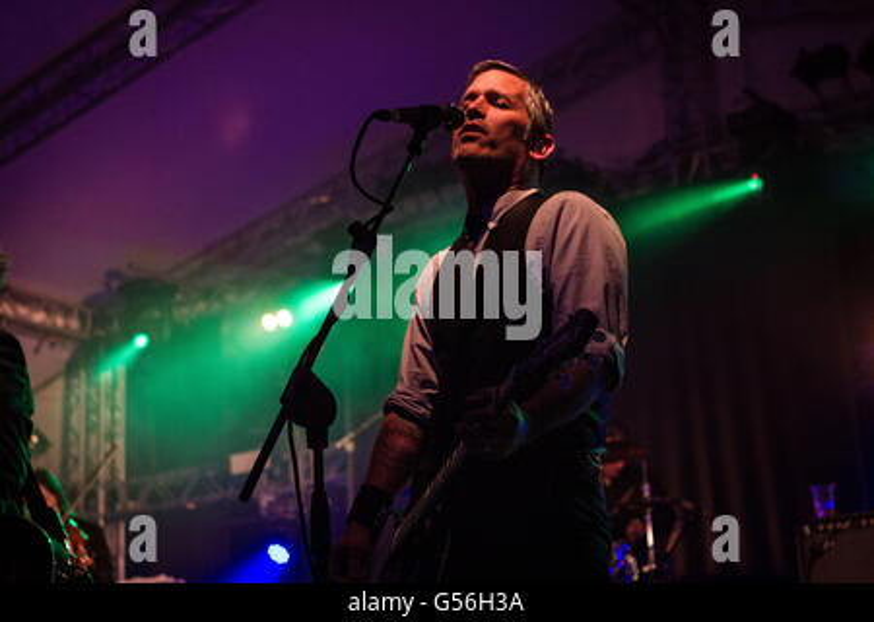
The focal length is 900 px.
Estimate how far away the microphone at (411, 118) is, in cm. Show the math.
Edges: (372, 116), (463, 116)
Real span across the view ≈ 24.9 cm
Span in pixels = 463 - 372 = 91 px
Distance = focal length * real span / span in pixels = 900 * 24.9 / 91 = 246.3 cm
